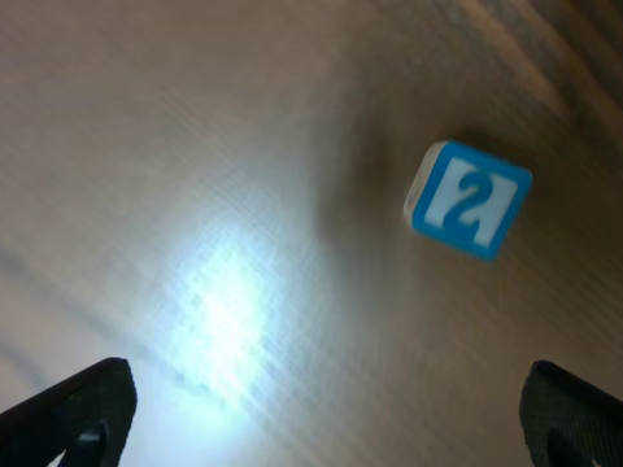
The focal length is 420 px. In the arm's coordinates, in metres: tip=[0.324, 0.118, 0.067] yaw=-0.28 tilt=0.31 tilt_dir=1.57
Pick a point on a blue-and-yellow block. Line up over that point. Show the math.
Blue-and-yellow block: pixel (469, 190)
Spot straight below the gripper: (338, 287)
Gap right in the picture ≈ 0.041 m
Gap up in the picture ≈ 0.042 m
Picture right, in the arm's axes = (cos(yaw), sin(yaw)) = (cos(-0.28), sin(-0.28)) = (0.961, -0.276)
Picture up, in the arm's axes = (-sin(yaw), cos(yaw)) = (0.276, 0.961)
Move = gap right × picture right + gap up × picture up = 0.041 × (0.961, -0.276) + 0.042 × (0.276, 0.961) = (0.051, 0.029) m
New position = tip + move = (0.324, 0.118) + (0.051, 0.029) = (0.375, 0.147) m
Length of the move = √(0.051² + 0.029²) = 0.059 m
Lined up before moving (within 0.02 m)? 0.059 ≥ 0.02, so no
